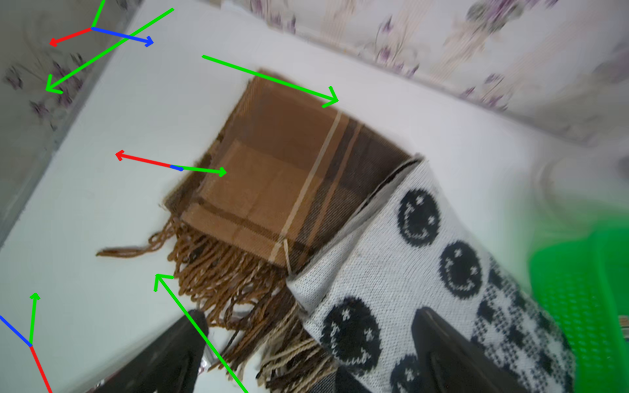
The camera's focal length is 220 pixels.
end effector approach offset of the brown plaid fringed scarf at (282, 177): 8.0 inches
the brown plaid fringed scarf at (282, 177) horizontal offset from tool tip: left: 1.5 inches
